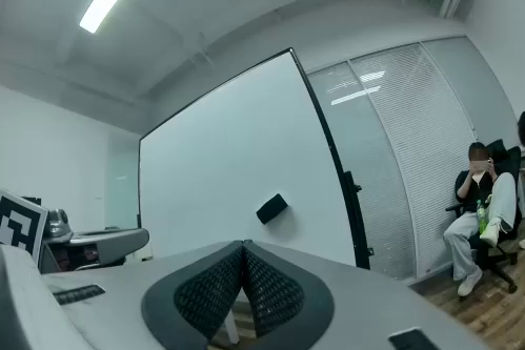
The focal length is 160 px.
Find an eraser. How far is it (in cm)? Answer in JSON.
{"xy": [273, 209], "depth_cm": 49.5}
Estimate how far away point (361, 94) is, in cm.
139.6
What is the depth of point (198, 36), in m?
1.920
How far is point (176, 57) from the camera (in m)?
2.132
